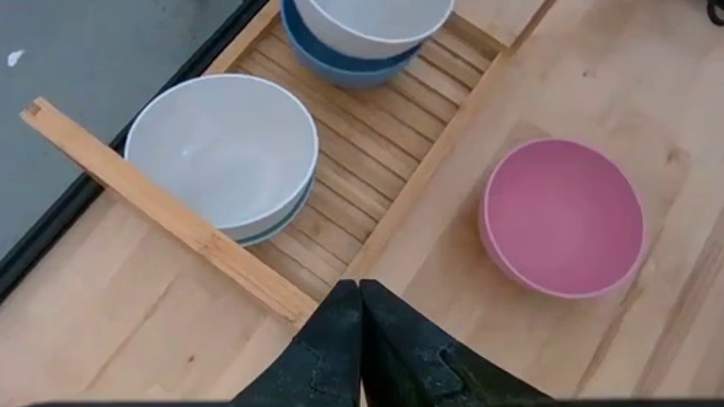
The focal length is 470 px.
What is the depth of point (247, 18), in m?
0.517
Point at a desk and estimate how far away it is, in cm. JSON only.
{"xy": [666, 141], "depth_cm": 52.5}
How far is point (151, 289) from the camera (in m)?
0.453
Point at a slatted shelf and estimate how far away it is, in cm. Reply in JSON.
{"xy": [354, 198], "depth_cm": 47.9}
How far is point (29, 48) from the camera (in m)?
1.431
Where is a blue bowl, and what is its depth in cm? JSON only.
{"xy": [339, 64], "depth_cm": 44.8}
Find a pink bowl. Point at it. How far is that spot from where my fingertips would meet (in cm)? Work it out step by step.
Where the fingertips would meet: at (364, 299), depth ≈ 11.0 cm
Pink bowl: at (563, 215), depth ≈ 47.7 cm
Forward = object depth - fingertip depth = 47.7 - 11.0 = 36.7 cm
Right of the fingertips ≈ 23.7 cm
Down from the fingertips ≈ -2.0 cm
Distance = √(forward² + right² + down²) = √(36.7² + 23.7² + (-2.0)²) = 43.7 cm
